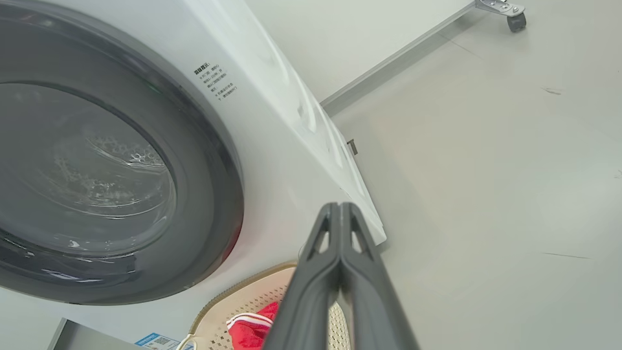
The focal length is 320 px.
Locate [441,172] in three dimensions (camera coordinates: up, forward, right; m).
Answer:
(0.005, 0.661, 0.275)

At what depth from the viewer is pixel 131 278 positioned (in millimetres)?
503

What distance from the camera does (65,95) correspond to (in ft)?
1.223

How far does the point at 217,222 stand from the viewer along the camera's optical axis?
0.441 m

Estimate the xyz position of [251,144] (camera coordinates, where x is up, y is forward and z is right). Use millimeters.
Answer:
(40, 430, -80)

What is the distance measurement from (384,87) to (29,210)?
0.932 m

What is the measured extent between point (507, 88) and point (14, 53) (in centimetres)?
84.7

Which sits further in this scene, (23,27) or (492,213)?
(492,213)

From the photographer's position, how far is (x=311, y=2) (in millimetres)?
875

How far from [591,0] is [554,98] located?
1.196ft

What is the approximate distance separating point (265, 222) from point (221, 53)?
262 millimetres

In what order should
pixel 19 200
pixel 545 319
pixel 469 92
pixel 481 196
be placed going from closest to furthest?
pixel 545 319 < pixel 19 200 < pixel 481 196 < pixel 469 92

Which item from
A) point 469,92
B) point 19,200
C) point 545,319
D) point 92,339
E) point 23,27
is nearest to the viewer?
point 23,27

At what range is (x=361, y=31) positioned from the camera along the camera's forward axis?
3.085ft

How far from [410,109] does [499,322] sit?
598mm

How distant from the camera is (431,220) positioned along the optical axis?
1.946 ft

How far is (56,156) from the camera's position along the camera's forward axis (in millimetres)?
439

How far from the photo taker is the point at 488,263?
0.478 meters

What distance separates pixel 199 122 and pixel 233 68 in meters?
0.074

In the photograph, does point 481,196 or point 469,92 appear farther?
point 469,92

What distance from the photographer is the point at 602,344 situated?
33.7 centimetres

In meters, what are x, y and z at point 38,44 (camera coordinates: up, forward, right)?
(0.126, 0.312, -0.264)

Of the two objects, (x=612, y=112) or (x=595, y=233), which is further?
(x=612, y=112)
